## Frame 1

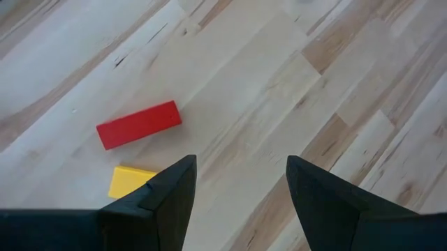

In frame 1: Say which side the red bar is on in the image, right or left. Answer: left
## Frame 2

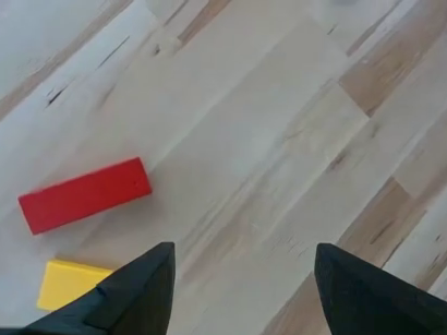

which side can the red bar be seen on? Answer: left
